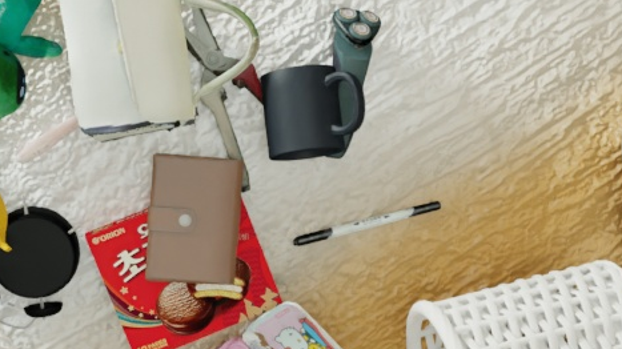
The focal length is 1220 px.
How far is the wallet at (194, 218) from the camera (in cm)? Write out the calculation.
Opposite edges: (194, 155), (194, 284)
True size: about 12.1 cm
Size in pixels = 284 - 155 = 129 px
Depth = focal length * true size / size in pixels = 1220 * 12.1 / 129 = 114.4 cm
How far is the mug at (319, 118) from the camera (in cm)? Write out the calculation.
Opposite edges: (264, 112), (364, 112)
True size: about 9.2 cm
Size in pixels = 364 - 264 = 100 px
Depth = focal length * true size / size in pixels = 1220 * 9.2 / 100 = 112.2 cm
